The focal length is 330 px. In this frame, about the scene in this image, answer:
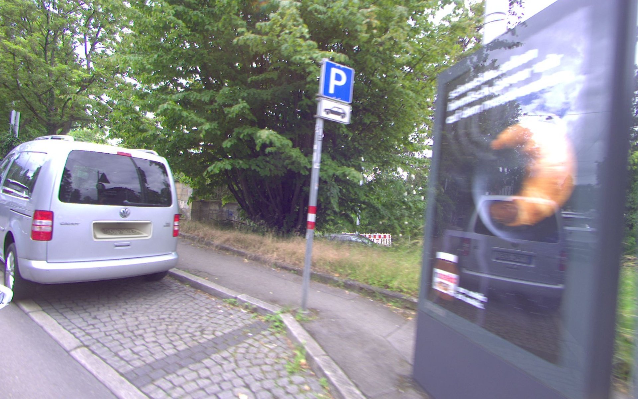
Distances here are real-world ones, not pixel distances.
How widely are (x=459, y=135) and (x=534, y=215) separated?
0.87 m

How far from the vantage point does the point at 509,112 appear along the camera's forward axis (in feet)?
6.65

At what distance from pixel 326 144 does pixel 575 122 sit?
6701mm

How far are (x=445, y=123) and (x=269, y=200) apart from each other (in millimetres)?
7856

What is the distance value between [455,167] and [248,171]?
6.16 m

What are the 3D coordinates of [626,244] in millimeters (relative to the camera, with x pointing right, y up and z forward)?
(1389, -156, 1487)

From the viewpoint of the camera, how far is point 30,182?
3610 millimetres

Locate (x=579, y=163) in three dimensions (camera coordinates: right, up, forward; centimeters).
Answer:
(127, 21, 160)

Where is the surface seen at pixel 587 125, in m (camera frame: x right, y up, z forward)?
(1.26, 0.38, 1.55)

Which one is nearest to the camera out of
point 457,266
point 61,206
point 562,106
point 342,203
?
point 562,106

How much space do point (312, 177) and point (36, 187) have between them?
6086 mm

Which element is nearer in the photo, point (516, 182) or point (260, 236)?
point (516, 182)

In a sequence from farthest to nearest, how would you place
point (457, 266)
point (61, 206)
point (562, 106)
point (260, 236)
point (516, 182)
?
point (260, 236), point (61, 206), point (457, 266), point (516, 182), point (562, 106)

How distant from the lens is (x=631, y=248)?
1503mm

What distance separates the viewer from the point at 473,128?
229cm

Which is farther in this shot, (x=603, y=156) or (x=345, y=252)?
(x=345, y=252)

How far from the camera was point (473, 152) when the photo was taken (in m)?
2.30

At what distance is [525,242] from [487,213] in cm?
37

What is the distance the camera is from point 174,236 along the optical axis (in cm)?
460

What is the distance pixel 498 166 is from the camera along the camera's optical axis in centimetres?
209

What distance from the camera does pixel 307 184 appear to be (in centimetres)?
816

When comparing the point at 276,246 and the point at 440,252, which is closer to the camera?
the point at 440,252

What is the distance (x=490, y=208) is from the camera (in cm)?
214
